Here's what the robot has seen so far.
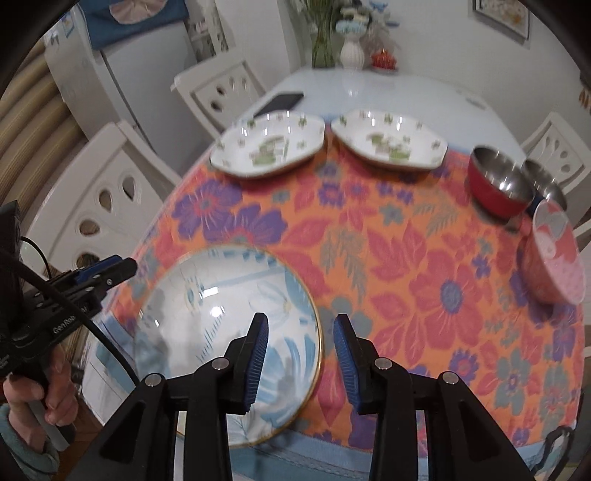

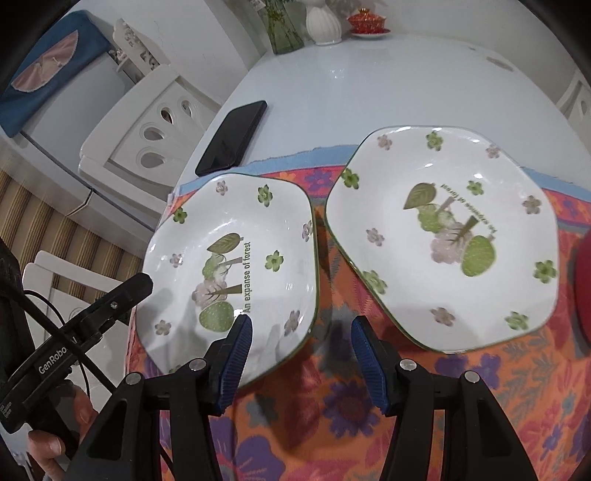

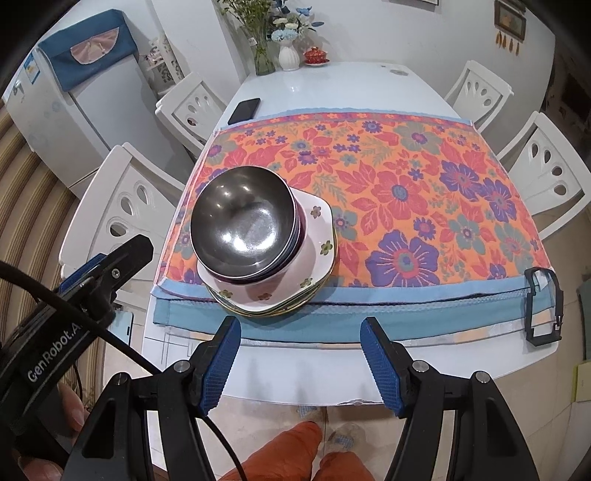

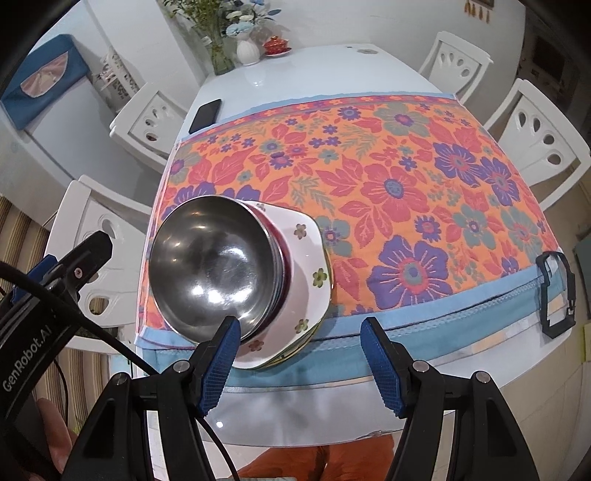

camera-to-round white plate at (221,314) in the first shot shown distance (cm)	22.2
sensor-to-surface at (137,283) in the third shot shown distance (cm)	41.0
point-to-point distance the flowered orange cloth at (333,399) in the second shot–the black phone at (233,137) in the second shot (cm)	33.7
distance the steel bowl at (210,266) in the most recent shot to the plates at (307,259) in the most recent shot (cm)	10.4
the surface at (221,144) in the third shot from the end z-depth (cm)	29.1
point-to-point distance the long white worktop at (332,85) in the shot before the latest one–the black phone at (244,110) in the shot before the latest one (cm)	32.4
